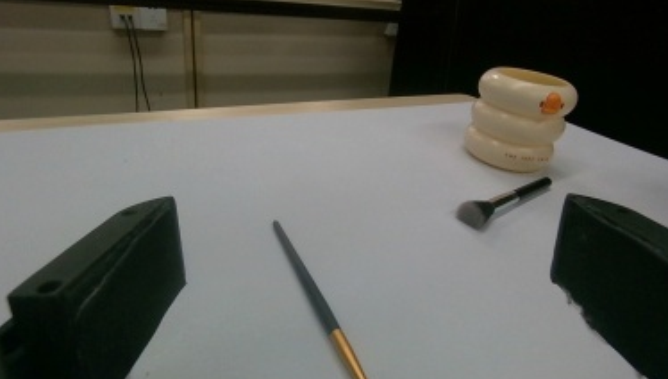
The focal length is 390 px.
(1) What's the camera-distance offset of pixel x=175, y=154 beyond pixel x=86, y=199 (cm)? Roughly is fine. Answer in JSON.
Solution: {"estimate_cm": 8}
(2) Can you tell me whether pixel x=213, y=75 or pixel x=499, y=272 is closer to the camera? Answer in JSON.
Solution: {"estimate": "pixel x=499, y=272"}
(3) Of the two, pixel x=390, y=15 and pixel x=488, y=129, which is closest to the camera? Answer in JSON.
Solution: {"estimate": "pixel x=488, y=129"}
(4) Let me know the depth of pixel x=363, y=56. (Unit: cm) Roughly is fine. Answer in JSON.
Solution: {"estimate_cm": 183}
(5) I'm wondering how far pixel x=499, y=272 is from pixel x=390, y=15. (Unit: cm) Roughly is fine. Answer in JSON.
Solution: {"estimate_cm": 126}
